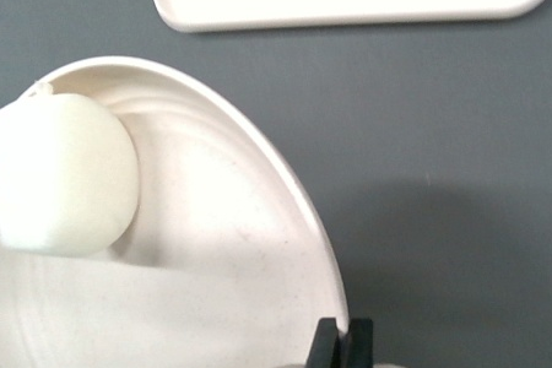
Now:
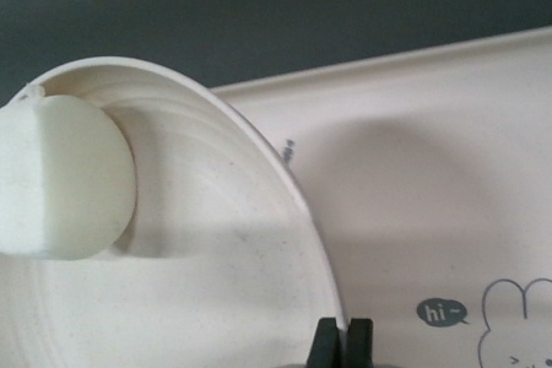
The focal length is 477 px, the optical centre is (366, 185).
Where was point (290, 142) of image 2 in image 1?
out of view
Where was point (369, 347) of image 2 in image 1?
on the gripper
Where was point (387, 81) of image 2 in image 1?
out of view
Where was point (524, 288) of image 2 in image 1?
out of view
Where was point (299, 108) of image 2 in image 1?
out of view
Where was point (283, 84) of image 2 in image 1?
out of view
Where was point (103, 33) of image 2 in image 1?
out of view
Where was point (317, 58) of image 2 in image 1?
out of view
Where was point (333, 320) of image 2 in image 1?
on the gripper
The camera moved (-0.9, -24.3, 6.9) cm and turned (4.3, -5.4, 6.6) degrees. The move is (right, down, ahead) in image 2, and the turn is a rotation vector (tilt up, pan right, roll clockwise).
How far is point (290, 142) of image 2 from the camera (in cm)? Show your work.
Match in image 1: out of view, so can't triangulate
Depth: about 29.2 cm
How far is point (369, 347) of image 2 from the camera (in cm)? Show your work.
Match in image 1: it moves with the camera, so can't triangulate
Depth: about 14.1 cm
